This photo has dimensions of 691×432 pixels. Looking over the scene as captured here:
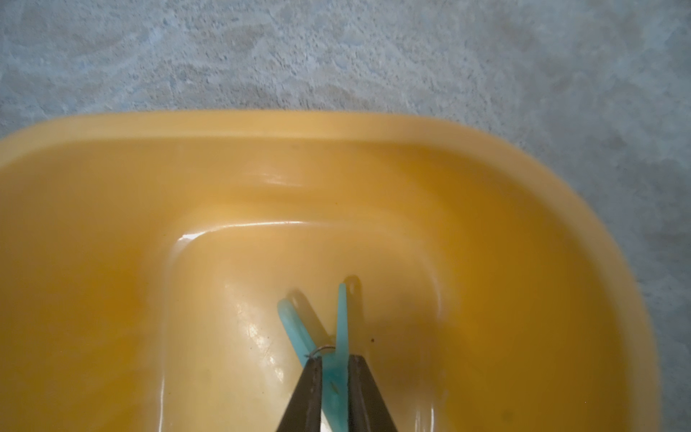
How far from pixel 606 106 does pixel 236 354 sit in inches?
7.81

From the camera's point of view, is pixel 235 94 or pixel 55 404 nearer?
pixel 55 404

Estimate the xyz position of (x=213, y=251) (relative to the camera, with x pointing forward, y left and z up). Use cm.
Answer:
(11.2, 5.6, -1.0)

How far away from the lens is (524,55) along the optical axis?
0.113 m

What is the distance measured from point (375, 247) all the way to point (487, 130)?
0.074 metres

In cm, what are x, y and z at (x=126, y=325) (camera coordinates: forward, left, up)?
(10.5, 9.1, -3.9)

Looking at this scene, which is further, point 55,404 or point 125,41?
point 125,41

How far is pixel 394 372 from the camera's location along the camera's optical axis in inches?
4.21

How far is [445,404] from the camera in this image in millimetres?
105

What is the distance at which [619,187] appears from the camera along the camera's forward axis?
0.108 metres

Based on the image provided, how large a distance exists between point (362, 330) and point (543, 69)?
14.0 centimetres

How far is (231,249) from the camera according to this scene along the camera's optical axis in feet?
0.365

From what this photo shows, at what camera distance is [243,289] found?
111mm

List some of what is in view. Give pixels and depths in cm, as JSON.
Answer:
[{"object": "box floor", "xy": [262, 262], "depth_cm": 11.1}, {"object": "teal clothespin", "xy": [341, 318], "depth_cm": 10.7}]

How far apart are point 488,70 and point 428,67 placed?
2.8cm

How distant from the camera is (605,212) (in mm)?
108

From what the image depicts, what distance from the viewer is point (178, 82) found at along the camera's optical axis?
0.126 m
